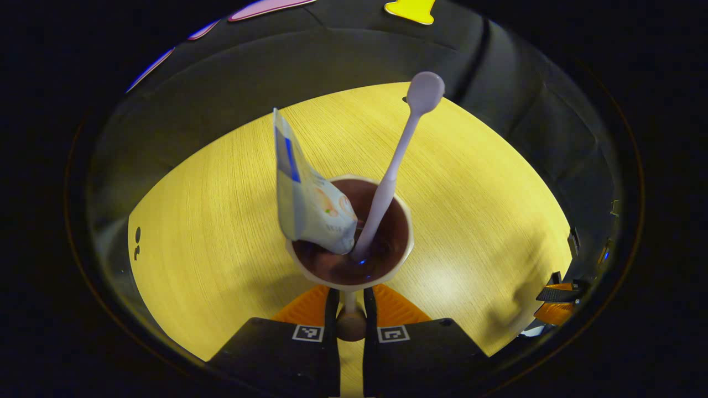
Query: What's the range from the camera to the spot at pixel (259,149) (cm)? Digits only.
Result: 28.2
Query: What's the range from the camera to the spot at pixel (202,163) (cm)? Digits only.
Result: 27.6
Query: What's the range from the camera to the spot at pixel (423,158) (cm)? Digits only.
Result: 26.4
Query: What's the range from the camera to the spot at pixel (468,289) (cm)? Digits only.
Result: 17.0
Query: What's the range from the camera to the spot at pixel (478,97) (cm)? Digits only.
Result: 40.9
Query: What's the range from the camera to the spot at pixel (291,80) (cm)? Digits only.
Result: 26.2
